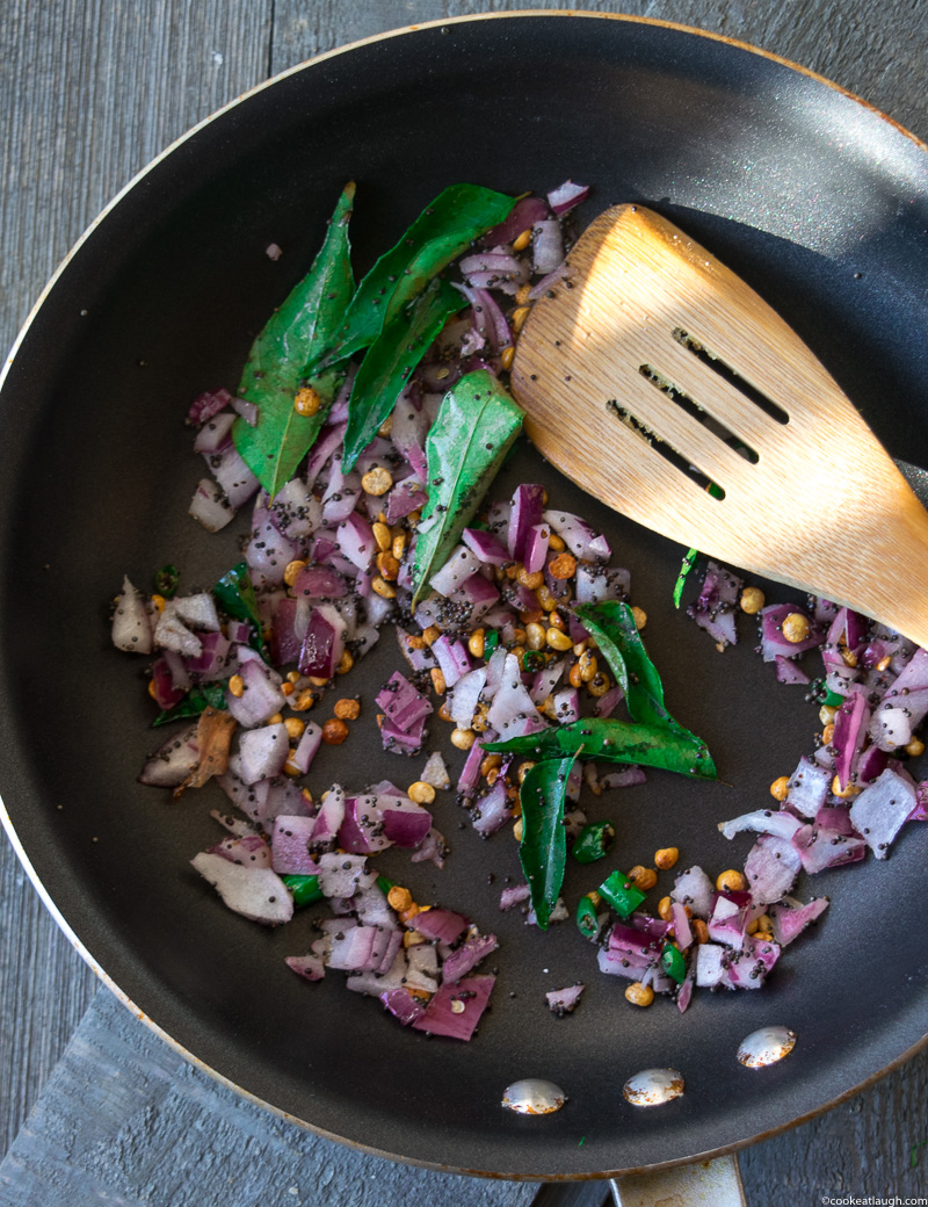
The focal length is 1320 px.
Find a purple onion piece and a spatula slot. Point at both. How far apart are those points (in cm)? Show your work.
Purple onion piece: pixel (447, 1013), depth ≈ 26.2 cm
Spatula slot: pixel (664, 449), depth ≈ 26.6 cm
Gap across the image ≈ 12.1 cm
Depth gap = 26.6 - 26.2 = 0.4 cm
Distance = sqrt(gap across the image^2 + depth gap^2) = sqrt(12.1^2 + 0.4^2) = 12.1 cm
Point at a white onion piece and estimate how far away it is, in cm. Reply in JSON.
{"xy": [247, 888], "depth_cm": 26.4}
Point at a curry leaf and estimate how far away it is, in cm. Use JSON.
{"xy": [292, 359], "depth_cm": 27.1}
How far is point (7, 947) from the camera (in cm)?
28.7
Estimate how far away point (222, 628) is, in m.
0.267
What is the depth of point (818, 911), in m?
0.262
